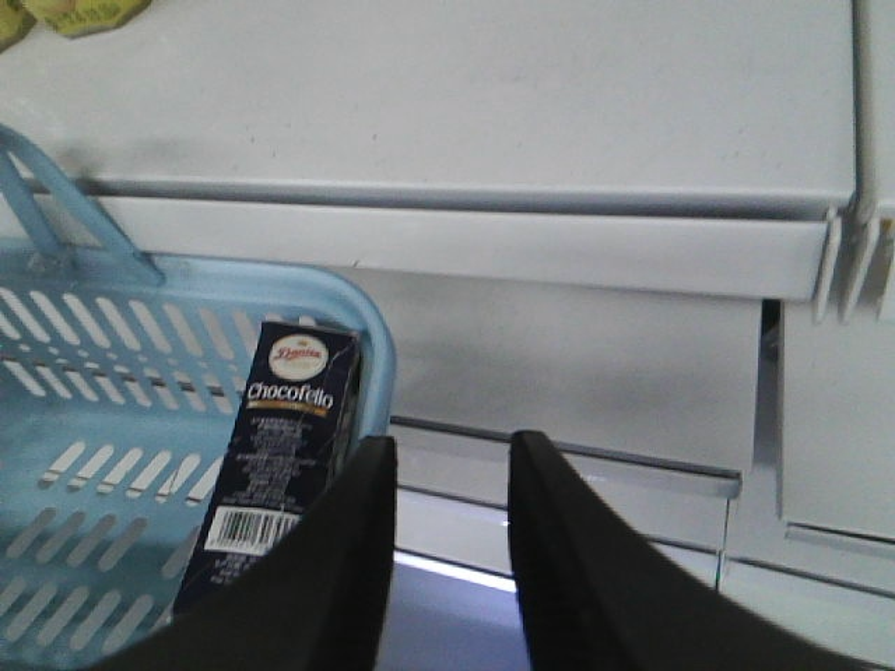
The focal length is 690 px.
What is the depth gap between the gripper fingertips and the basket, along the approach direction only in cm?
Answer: Projected onto the approach axis, the distance from the fingertips to the basket comes to 22.6cm.
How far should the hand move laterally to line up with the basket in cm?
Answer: Measured left/right from the fingertips, the basket sits 16.0cm left.
